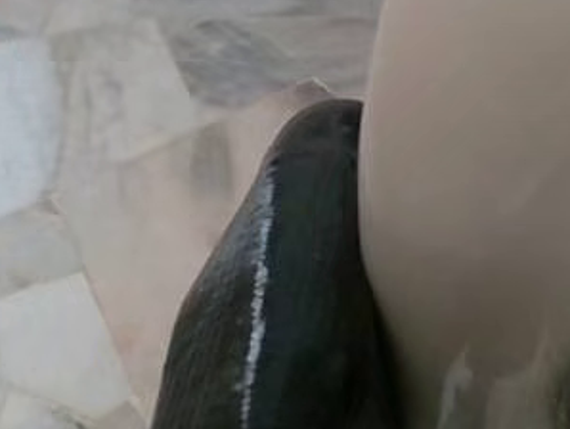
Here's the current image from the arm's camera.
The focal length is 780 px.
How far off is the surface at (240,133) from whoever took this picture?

1112 millimeters

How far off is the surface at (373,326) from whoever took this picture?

61 millimeters

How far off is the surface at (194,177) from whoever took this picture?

1061 millimeters

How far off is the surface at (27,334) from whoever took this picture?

918 millimeters

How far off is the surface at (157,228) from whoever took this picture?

1006 millimeters

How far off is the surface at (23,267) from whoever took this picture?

975 millimeters

